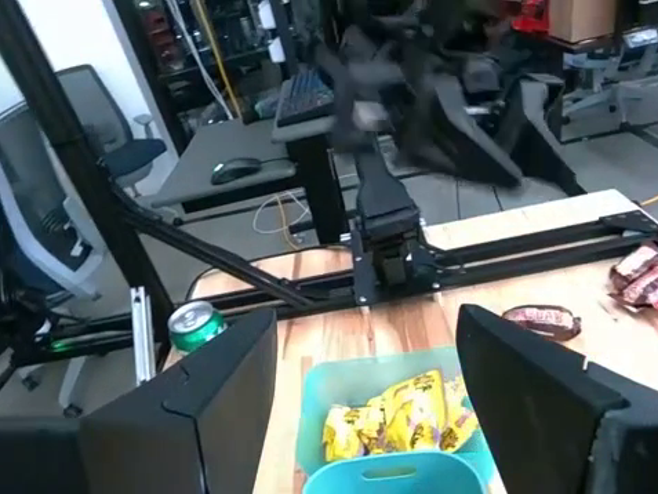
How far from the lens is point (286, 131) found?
1038 mm

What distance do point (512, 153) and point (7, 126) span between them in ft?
5.76

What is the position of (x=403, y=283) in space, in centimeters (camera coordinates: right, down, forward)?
(10.9, 5.3, 65.3)

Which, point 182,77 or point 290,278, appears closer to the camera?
point 290,278

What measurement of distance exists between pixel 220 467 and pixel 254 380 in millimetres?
18

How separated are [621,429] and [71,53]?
3.76 m

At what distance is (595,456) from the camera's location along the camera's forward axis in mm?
59

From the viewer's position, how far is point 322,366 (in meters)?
0.50

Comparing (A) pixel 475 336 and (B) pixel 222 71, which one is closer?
(A) pixel 475 336

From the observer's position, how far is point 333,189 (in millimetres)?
1050

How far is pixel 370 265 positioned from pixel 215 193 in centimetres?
51.4

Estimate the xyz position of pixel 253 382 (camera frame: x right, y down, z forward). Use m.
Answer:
(-0.014, 0.024, 0.081)

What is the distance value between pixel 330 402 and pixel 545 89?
0.38 m

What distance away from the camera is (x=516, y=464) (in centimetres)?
7.9

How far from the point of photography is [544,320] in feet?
1.75

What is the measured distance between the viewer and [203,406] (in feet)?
0.20

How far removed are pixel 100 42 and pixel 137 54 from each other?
247mm

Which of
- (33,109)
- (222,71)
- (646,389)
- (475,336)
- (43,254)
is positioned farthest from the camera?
(222,71)

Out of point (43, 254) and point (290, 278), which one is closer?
point (290, 278)

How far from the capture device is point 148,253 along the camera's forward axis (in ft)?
2.11

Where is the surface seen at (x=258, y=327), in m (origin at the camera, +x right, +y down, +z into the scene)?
(-0.014, 0.016, 0.089)

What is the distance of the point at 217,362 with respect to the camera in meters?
0.07

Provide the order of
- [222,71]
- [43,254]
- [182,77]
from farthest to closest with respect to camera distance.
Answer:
1. [182,77]
2. [222,71]
3. [43,254]
